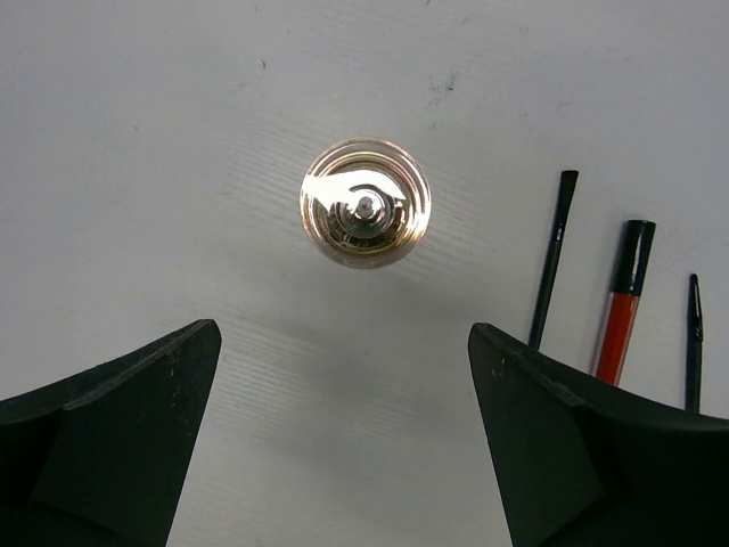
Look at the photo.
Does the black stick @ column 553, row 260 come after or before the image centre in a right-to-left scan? before
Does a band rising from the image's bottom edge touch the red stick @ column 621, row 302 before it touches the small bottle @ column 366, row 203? yes
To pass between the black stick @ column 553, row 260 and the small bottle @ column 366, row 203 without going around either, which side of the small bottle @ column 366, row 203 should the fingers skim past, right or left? right
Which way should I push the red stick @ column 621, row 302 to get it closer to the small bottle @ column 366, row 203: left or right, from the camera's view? left
